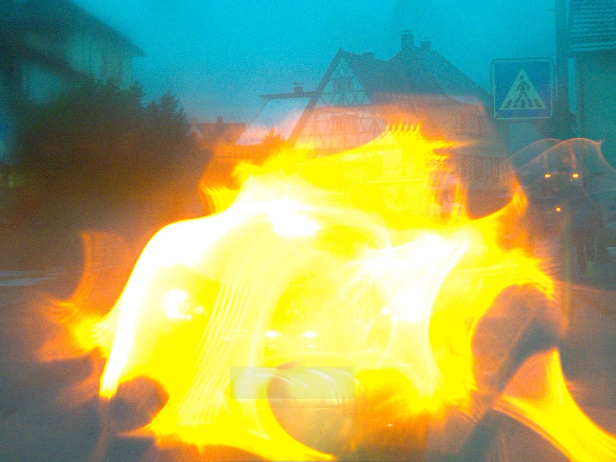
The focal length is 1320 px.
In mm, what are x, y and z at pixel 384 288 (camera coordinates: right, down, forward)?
(420, 315, 7266)

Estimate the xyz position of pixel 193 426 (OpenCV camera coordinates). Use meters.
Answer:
(-0.63, 1.07, 7.24)

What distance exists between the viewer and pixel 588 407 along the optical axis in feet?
31.1

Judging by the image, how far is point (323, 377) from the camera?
7.19 meters

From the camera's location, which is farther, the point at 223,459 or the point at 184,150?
the point at 184,150

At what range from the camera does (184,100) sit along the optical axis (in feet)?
118

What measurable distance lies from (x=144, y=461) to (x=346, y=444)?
1121 millimetres

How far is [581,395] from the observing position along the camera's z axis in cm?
1001

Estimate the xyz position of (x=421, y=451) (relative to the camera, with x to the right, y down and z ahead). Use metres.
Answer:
(0.63, 1.21, 7.28)

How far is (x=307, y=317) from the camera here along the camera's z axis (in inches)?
286

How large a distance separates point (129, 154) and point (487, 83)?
1824 cm

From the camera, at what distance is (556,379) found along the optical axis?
11.0 meters

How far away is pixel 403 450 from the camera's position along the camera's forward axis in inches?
289

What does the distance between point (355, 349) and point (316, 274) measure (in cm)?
46

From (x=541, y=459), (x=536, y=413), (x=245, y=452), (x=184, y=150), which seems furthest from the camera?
(x=184, y=150)

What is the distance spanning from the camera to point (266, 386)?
7149mm

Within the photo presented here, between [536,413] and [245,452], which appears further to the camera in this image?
[536,413]

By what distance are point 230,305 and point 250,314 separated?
123 millimetres

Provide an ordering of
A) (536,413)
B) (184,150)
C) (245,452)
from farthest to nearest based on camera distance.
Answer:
(184,150)
(536,413)
(245,452)

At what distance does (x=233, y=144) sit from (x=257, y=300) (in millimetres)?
32832

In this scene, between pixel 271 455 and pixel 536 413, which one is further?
pixel 536 413

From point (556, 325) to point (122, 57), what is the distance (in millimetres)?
52137

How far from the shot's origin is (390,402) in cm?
719
